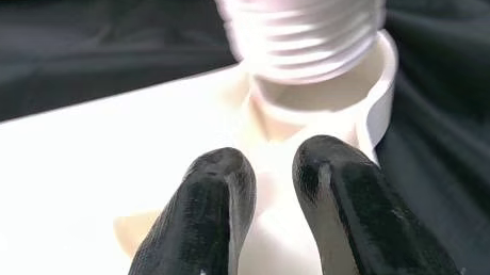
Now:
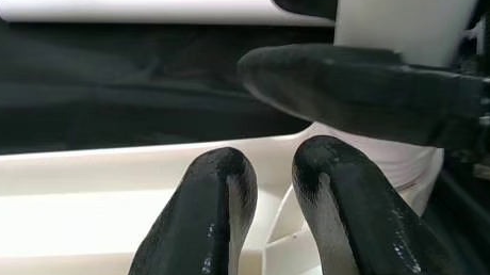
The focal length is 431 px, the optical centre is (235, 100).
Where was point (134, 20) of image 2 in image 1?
out of view
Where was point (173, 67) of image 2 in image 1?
[125, 29]
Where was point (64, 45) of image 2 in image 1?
[8, 21]
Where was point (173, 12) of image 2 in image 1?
out of view
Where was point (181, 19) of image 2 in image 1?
out of view
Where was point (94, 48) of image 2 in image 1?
[40, 20]
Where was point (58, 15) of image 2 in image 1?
out of view
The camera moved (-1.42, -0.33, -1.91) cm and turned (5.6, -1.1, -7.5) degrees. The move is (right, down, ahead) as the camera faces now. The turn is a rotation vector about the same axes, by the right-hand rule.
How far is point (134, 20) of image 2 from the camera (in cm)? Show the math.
Match in image 1: out of view, so can't triangulate
Estimated depth ≈ 28.5 cm
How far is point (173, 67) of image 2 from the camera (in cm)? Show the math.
Match in image 1: (125, 29)
Lens distortion: small
With the camera's turn undone = (125, 29) rotated by (-5.6, 1.1, 7.5) degrees = (142, 59)
Disparity in x = 142 - 173 = -31 px
Pixels from centre = 142 - 235 = -93 px
Depth = (focal length · move right - pixels from centre · move ahead) / disparity = (431 · (-1.42) - (-93) · (-1.91)) / (-31) = (-612.02 - 177.63) / (-31) = -789.65 / (-31) = 25.5 cm
